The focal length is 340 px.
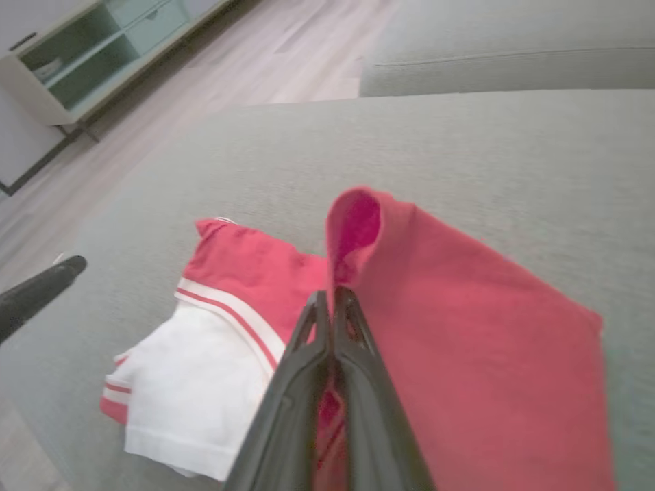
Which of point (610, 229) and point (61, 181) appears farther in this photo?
point (61, 181)

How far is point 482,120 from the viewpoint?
1.002 ft

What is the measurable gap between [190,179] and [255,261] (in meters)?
0.230

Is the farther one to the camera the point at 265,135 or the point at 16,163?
the point at 16,163

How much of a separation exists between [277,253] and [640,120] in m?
0.283

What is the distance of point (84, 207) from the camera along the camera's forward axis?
1450 millimetres

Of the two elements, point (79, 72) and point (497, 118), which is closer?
point (497, 118)

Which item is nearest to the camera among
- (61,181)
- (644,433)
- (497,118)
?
(644,433)

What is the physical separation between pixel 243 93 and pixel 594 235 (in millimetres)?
1664

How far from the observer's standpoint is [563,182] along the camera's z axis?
8.88 inches

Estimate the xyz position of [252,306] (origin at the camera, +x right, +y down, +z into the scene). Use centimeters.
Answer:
(-5.1, 4.2, 22.8)

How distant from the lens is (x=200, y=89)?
73.45 inches

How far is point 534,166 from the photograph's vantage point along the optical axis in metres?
0.243

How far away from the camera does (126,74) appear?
76.21 inches

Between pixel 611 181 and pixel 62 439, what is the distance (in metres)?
0.457

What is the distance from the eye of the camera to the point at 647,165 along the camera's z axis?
0.213 m

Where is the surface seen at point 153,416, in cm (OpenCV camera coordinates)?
(-11.5, 11.2, 21.2)

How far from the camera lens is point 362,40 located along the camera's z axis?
1521 mm

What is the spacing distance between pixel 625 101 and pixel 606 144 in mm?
67

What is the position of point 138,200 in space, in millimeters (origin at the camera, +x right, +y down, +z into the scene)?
(-249, -58, 447)

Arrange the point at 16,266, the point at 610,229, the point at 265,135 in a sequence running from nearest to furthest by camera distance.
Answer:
1. the point at 610,229
2. the point at 265,135
3. the point at 16,266

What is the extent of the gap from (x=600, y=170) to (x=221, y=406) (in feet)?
0.940

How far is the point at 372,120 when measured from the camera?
1.206ft
